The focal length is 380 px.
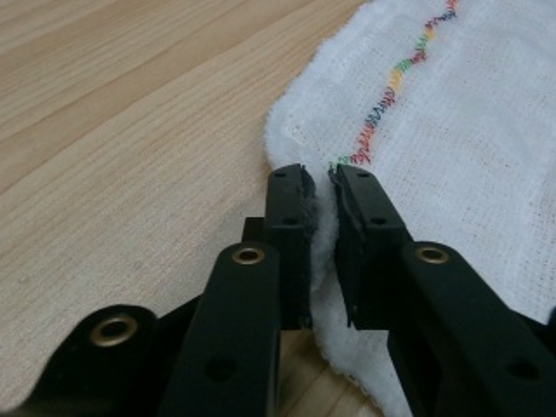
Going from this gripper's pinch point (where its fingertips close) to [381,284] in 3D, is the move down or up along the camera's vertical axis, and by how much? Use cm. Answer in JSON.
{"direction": "down", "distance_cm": 2.0}

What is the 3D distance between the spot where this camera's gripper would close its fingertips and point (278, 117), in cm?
2.6

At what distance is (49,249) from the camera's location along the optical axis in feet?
0.34

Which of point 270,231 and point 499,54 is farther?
point 499,54

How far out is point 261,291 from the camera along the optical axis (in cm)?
6.3

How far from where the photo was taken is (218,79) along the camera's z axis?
5.36 inches

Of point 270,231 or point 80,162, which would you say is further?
point 80,162

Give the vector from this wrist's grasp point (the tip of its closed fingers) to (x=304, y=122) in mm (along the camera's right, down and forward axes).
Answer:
(-1, -21, 6)

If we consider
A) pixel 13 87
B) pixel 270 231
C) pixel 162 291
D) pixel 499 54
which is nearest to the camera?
pixel 270 231

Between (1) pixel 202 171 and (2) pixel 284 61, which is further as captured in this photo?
(2) pixel 284 61

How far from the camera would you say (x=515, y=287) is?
9.8 cm

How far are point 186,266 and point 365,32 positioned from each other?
111mm

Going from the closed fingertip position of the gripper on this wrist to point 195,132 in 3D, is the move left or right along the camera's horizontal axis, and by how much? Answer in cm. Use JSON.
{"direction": "left", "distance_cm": 3.6}

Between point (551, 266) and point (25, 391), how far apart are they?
136 millimetres

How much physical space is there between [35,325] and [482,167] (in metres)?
0.13

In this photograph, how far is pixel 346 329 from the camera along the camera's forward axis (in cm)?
8.8

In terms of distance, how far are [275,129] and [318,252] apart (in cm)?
4.1

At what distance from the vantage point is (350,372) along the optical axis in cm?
8.6

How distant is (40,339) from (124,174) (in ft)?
0.16

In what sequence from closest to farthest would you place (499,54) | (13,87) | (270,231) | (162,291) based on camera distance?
(270,231)
(162,291)
(13,87)
(499,54)

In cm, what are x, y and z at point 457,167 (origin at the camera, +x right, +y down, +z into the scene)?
(5.6, -1.3, 11.5)

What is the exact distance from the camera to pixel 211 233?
10.8 cm

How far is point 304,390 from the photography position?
9.2 cm

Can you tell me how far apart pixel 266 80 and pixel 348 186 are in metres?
0.07

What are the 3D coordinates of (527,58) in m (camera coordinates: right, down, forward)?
(0.104, -0.063, 0.152)

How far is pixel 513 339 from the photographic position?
0.170ft

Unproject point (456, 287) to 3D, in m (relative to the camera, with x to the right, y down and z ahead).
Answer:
(0.030, 0.013, 0.062)
